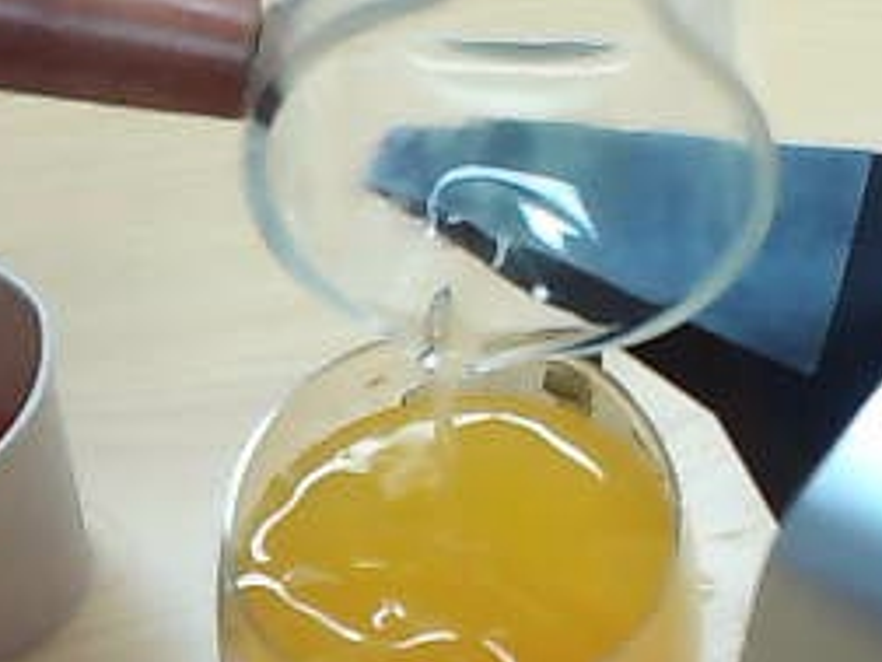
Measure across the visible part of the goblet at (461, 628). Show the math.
Actual span ≈ 7.0 cm
Edges: (218, 628), (698, 628)
Span in pixels = 698 - 218 = 480 px
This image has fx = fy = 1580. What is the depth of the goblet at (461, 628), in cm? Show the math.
Depth = focal length · actual span / span in pixels = 1580 · 7.0 / 480 = 23.0 cm
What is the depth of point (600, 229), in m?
0.192
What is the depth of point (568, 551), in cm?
23.2
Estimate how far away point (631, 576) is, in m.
0.230
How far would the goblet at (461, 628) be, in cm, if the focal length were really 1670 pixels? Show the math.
Depth = focal length · actual span / span in pixels = 1670 · 7.0 / 480 = 24.4 cm
